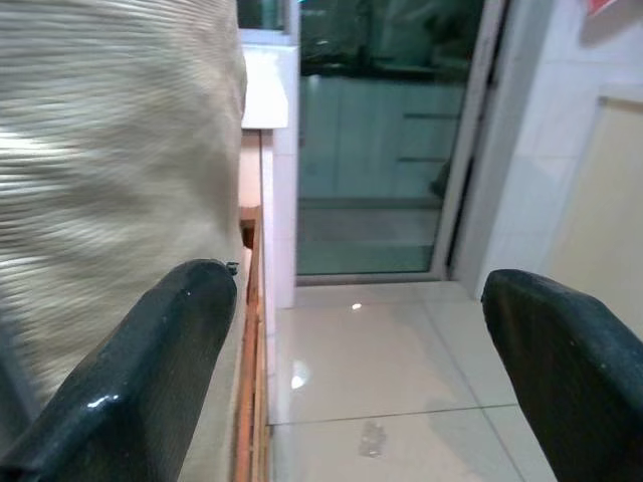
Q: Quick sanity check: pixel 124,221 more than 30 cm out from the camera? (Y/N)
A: N
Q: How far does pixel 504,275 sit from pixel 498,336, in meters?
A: about 0.014 m
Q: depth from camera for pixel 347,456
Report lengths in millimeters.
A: about 949 mm
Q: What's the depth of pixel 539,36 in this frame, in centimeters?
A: about 109.2 cm
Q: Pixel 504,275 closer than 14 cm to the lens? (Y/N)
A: Y
